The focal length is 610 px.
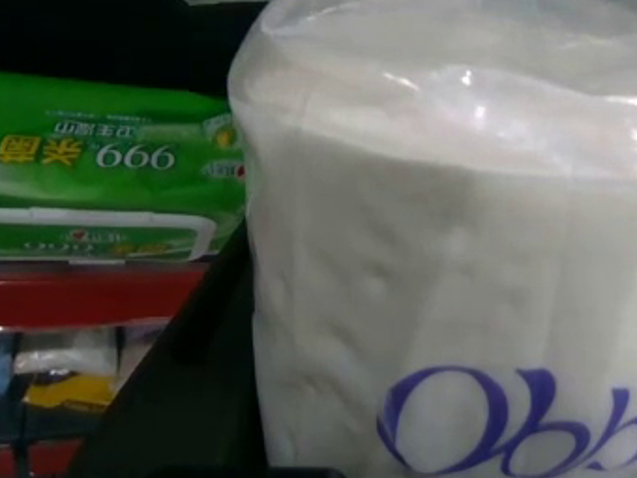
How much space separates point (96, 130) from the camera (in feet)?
1.064

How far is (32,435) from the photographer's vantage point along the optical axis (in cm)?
74.0

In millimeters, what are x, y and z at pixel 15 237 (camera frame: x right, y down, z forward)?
(-146, -2, 334)

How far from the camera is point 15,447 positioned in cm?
73.4

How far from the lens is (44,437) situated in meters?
0.742

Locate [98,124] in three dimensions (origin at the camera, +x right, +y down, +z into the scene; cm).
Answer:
(-10.6, -5.7, 32.6)

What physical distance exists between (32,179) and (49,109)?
0.135 feet

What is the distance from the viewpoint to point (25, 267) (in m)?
0.378

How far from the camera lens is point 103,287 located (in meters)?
0.396

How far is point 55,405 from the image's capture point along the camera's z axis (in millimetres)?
753

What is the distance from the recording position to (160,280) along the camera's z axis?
400mm

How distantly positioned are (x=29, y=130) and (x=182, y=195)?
7.4 centimetres

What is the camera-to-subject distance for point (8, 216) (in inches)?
12.33

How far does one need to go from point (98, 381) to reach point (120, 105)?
1.628 ft

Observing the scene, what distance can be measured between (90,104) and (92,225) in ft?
0.201

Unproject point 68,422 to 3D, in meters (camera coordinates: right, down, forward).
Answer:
(-0.269, 0.201, 0.752)
